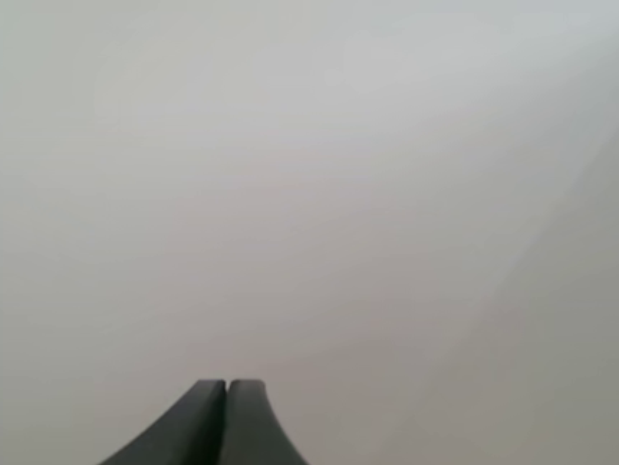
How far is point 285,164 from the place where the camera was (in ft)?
1.77

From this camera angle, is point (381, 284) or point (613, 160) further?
point (613, 160)

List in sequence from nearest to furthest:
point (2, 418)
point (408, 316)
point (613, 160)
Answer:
1. point (2, 418)
2. point (408, 316)
3. point (613, 160)

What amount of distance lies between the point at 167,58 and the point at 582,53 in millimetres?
435

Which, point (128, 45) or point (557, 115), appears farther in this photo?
point (557, 115)

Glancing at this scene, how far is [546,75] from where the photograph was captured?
605 mm

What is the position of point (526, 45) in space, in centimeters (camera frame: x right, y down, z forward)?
(22.6, -19.6, 60.1)

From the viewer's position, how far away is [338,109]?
55.5 centimetres

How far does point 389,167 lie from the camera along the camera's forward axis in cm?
56.4

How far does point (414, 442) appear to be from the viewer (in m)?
0.56

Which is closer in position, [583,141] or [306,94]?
[306,94]

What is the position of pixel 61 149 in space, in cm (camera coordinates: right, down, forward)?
(-22.5, -7.5, 50.0)

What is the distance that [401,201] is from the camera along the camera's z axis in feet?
1.85

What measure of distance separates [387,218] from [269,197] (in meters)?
0.12

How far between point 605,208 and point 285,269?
0.36 meters

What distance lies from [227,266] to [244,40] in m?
0.21

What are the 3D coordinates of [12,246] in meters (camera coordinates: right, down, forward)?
(-0.265, 0.012, 0.485)

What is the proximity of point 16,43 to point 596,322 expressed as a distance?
642 mm

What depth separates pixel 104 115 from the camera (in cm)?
50.9

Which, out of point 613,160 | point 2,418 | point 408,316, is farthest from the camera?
point 613,160

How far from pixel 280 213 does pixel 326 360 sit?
0.15 metres

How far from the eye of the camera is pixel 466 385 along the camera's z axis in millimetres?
575

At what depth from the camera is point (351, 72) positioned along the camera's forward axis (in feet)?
1.83
